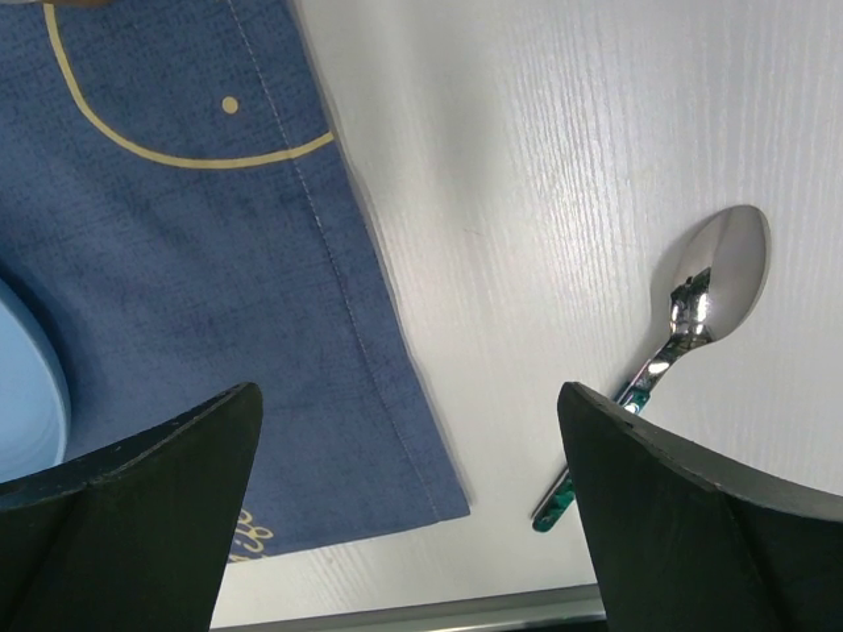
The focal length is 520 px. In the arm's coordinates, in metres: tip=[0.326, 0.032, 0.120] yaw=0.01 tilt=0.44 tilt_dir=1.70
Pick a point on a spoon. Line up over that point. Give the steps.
Spoon: pixel (721, 273)
Where the gripper would land: (423, 270)
Offset right in the picture ≈ 0.135 m
Offset up in the picture ≈ 0.005 m
Picture right, in the arm's axes = (cos(yaw), sin(yaw)) = (cos(0.01), sin(0.01)) = (1.000, 0.010)
Picture up, in the arm's axes = (-sin(yaw), cos(yaw)) = (-0.010, 1.000)
Move = offset right × picture right + offset up × picture up = 0.135 × (1.000, 0.010) + 0.005 × (-0.010, 1.000) = (0.135, 0.006) m
Target = tip + move = (0.326, 0.032) + (0.135, 0.006) = (0.461, 0.038) m
Length of the move = √(0.135² + 0.006²) = 0.135 m
Lined up before moving (within 0.02 m)? 0.135 ≥ 0.02, so no
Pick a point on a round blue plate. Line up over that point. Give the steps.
Round blue plate: pixel (33, 387)
Where the gripper would land: (423, 270)
Offset right in the picture ≈ -0.210 m
Offset up in the picture ≈ -0.070 m
Picture right, in the arm's axes = (cos(yaw), sin(yaw)) = (cos(0.01), sin(0.01)) = (1.000, 0.010)
Picture up, in the arm's axes = (-sin(yaw), cos(yaw)) = (-0.010, 1.000)
Move = offset right × picture right + offset up × picture up = -0.210 × (1.000, 0.010) + (-0.070) × (-0.010, 1.000) = (-0.209, -0.072) m
Target = tip + move = (0.326, 0.032) + (-0.209, -0.072) = (0.117, -0.040) m
Length of the move = √((-0.209)² + (-0.072)²) = 0.221 m
Lined up before moving (within 0.02 m)? 0.221 ≥ 0.02, so no
